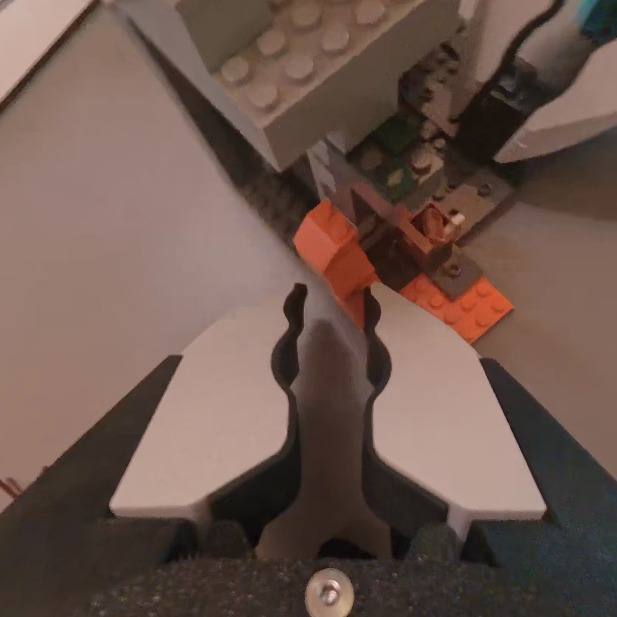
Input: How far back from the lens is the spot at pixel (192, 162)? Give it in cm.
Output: I'd estimate 19.1 centimetres.
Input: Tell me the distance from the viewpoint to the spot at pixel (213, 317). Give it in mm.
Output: The spot at pixel (213, 317) sits about 168 millimetres away.
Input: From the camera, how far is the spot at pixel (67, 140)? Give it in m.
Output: About 0.206 metres.
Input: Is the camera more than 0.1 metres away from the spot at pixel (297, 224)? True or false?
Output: True
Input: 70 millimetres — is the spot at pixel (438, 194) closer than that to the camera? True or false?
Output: False
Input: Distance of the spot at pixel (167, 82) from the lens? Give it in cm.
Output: The spot at pixel (167, 82) sits about 12.8 centimetres away.
